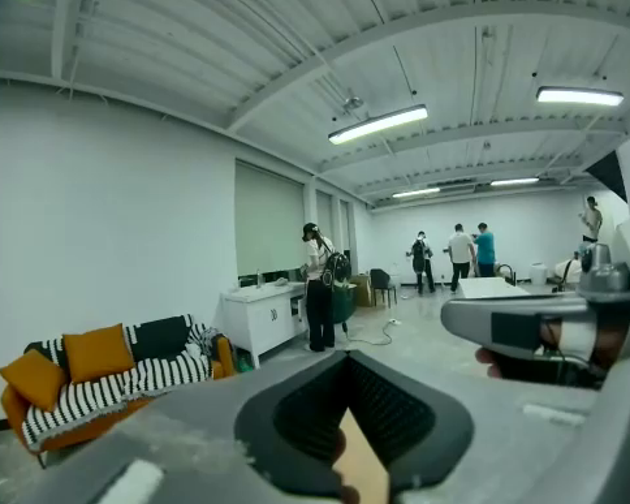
What's the camera's distance to the white cabinet? A rough figure will do.
200 centimeters

Quick one: depth of the spot at (x=316, y=82)? A rough figure will do.
163 centimeters

